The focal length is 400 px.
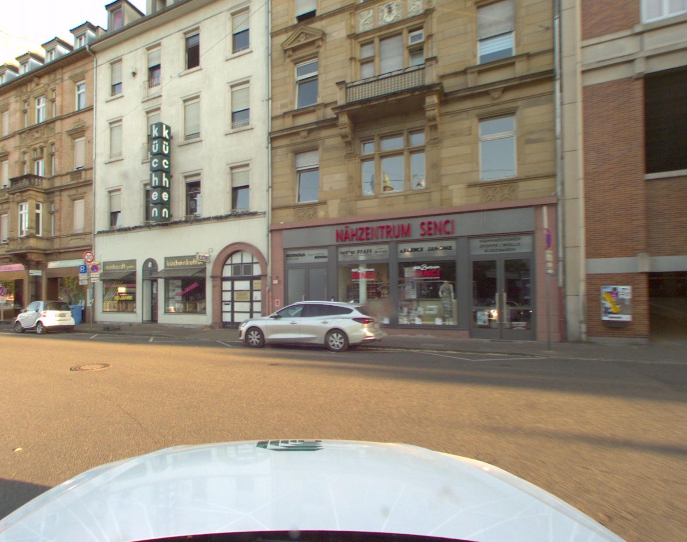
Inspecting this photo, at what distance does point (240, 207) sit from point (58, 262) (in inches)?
500

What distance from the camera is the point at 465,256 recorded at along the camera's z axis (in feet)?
48.6

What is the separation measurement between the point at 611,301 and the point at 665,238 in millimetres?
2342

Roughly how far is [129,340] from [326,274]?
8183 mm

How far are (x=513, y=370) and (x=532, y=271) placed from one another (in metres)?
6.68

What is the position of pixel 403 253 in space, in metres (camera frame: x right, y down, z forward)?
(2.10, -0.63, 15.60)

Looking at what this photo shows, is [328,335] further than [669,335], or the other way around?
[669,335]

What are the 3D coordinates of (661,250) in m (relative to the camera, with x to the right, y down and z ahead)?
(9.13, -0.55, 13.34)

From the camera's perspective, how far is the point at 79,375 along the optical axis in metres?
7.09

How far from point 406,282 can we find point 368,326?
199 inches

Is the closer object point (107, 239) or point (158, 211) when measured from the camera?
point (158, 211)

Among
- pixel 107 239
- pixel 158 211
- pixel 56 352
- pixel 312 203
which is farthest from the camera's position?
pixel 107 239

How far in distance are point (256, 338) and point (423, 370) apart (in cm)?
592

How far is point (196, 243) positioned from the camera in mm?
18739

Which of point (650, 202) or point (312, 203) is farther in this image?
point (312, 203)

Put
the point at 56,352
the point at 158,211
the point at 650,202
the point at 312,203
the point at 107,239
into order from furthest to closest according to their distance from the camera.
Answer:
the point at 107,239, the point at 158,211, the point at 312,203, the point at 650,202, the point at 56,352

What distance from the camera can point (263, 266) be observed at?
17427 millimetres

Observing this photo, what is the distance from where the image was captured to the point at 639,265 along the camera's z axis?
523 inches

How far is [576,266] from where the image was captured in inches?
543

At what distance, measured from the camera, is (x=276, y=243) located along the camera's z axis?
56.6 feet

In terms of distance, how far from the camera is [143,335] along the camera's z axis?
16.3 metres

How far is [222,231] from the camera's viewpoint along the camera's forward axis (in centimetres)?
1828

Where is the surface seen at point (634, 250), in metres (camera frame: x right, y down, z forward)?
(8.44, -0.57, 13.37)
